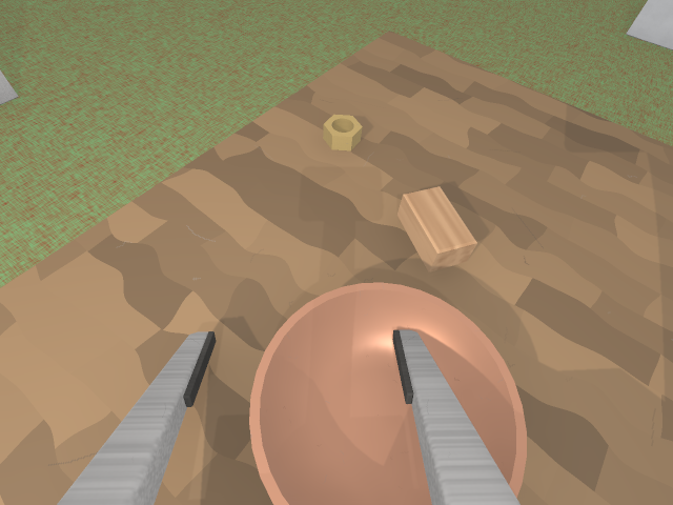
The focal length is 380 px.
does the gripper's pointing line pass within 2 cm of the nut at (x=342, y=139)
no

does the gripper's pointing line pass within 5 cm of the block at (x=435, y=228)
no

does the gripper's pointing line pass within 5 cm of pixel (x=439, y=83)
no

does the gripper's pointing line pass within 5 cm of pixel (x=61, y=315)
no

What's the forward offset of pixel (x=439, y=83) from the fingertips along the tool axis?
About 0.178 m.

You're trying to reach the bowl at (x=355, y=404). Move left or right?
Looks like right.

